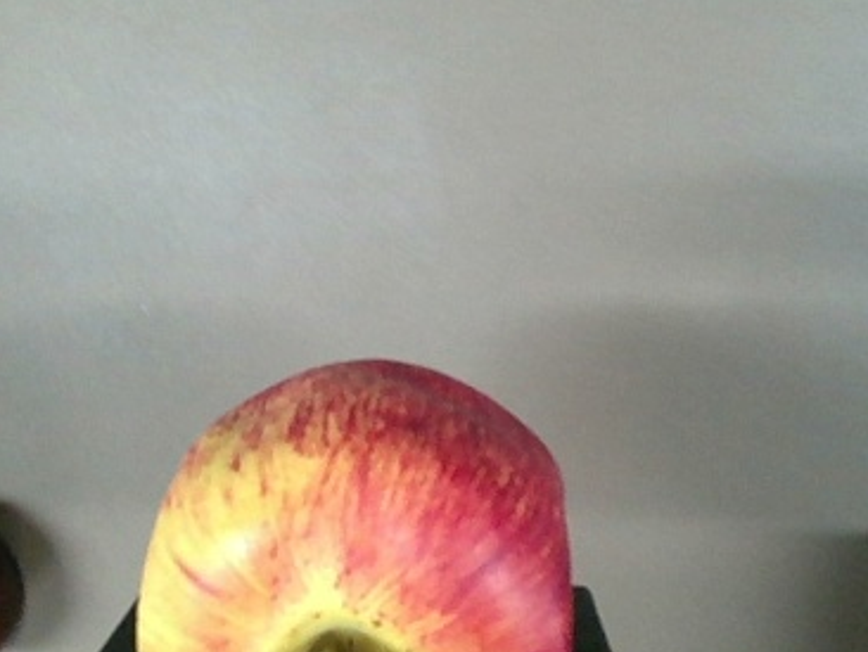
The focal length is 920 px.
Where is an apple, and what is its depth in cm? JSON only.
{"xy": [354, 610], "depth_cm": 11.5}
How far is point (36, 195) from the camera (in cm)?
32.7
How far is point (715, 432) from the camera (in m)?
0.307
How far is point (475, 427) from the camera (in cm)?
12.8
